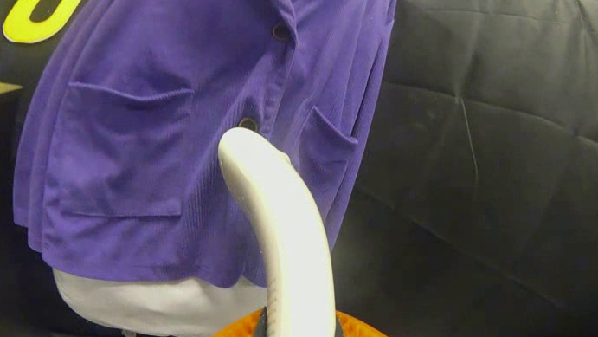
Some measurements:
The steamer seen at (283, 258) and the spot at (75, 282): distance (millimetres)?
Approx. 300 mm.

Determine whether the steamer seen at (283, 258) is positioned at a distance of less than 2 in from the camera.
No.

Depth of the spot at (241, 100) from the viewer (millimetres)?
Approx. 272 mm.

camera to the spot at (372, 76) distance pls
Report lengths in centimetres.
Approx. 37.2 cm.

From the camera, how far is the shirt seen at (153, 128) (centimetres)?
Approx. 24.3 cm.

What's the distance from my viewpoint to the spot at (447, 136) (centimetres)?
Approx. 65.5 cm.

